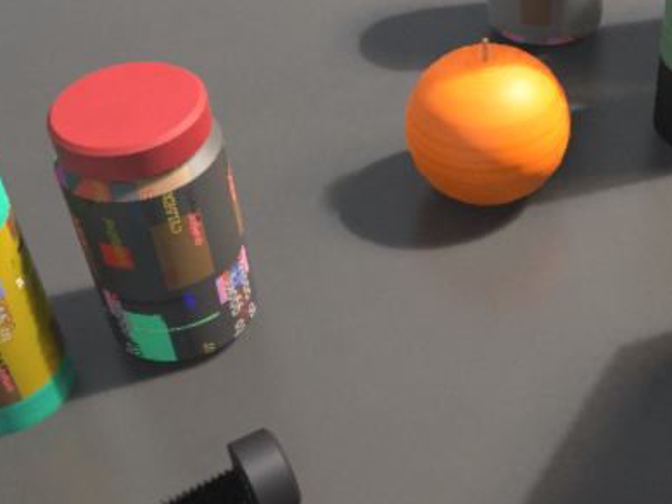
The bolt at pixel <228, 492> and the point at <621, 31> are 0.35 metres apart.
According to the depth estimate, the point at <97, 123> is 0.38 metres from the camera.
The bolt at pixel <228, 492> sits 0.37 metres from the camera.
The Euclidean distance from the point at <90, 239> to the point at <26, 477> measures 0.09 metres.
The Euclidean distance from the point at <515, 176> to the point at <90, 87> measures 0.18 metres.
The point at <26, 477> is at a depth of 0.41 metres.
